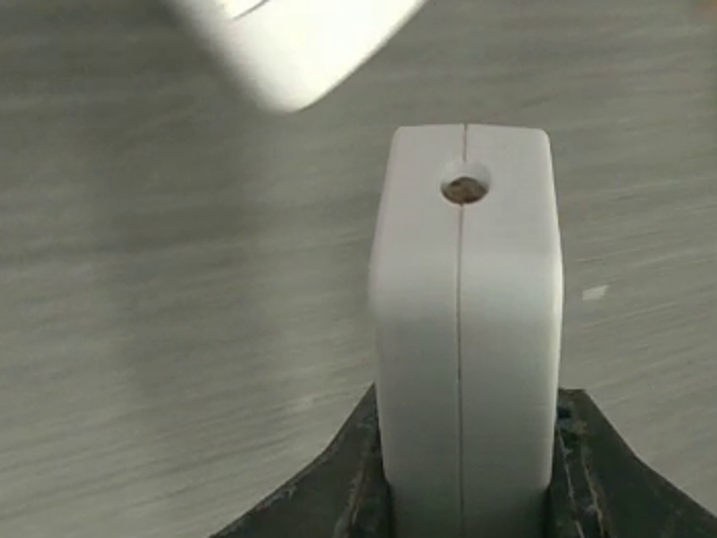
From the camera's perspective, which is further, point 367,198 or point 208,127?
point 367,198

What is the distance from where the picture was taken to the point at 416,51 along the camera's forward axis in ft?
0.770

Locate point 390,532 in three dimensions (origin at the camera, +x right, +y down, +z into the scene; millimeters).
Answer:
(4, 31, 105)

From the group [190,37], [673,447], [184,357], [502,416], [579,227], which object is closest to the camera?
[502,416]

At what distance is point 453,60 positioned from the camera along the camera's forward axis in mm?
241

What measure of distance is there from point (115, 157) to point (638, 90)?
168 mm

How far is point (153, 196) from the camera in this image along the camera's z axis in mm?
213

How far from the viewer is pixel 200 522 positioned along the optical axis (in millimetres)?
253

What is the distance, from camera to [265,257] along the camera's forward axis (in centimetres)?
23.4

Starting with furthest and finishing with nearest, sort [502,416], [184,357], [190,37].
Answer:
[184,357] > [190,37] > [502,416]

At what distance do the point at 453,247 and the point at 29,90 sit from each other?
0.133 metres

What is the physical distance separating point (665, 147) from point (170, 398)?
0.185 m

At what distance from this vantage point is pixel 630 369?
0.335m

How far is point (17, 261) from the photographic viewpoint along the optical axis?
20.3cm

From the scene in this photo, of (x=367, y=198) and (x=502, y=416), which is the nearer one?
(x=502, y=416)

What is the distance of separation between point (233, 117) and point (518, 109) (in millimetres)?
89

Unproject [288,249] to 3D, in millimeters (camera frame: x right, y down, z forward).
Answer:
(-17, -5, 236)

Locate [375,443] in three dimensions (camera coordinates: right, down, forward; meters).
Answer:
(0.003, 0.023, 0.115)

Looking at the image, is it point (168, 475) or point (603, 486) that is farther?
point (168, 475)

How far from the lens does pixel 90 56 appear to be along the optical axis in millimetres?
196

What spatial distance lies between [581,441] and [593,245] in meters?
0.196

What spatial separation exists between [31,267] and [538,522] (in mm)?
142

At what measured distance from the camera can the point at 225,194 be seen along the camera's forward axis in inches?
8.75
